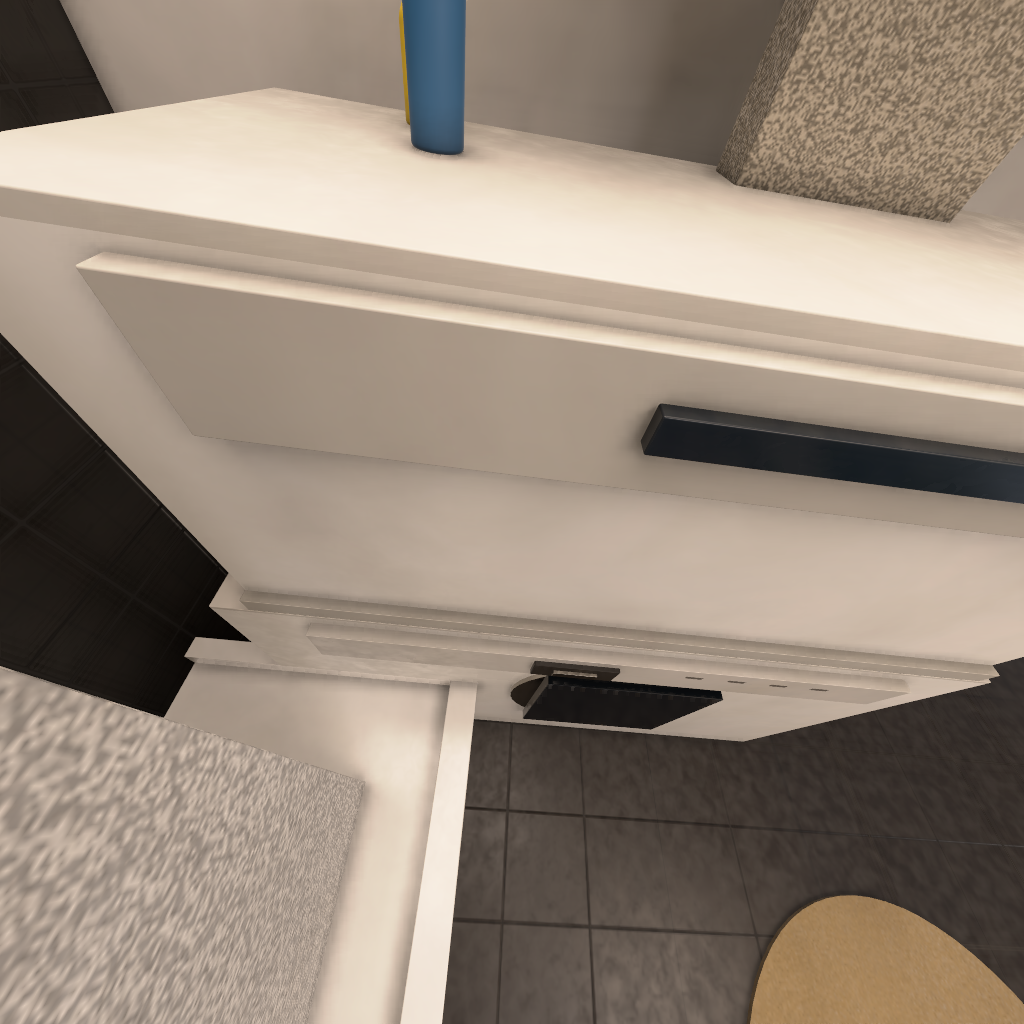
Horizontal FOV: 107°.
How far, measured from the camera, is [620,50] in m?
0.65

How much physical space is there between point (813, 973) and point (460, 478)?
174.0 cm

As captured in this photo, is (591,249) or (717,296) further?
(591,249)

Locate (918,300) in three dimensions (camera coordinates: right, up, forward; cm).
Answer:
(32.6, 17.0, 30.2)

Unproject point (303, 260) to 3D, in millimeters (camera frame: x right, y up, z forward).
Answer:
(-139, 168, 250)

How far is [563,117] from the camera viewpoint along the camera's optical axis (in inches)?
28.23

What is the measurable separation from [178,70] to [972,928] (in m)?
2.99

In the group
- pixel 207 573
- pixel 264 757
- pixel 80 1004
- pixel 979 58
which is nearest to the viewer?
pixel 80 1004

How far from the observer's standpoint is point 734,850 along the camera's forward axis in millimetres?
1220

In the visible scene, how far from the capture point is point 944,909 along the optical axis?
46.91 inches

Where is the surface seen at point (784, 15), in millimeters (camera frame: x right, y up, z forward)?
(338, 616, 466)

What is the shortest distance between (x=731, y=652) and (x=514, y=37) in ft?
3.80

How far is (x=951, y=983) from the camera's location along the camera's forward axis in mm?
1079

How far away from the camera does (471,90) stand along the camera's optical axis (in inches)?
27.42

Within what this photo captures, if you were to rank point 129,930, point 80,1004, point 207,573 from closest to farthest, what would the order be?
point 80,1004 < point 129,930 < point 207,573

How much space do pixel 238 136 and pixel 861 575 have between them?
885 mm

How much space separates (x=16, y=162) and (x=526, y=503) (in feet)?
1.49

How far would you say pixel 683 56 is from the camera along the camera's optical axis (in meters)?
0.65

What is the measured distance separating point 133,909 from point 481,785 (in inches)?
46.75

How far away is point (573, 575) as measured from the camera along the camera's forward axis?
556mm

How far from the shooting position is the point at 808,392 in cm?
27.8

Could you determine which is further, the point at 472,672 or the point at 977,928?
the point at 977,928

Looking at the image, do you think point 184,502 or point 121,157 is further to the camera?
point 184,502
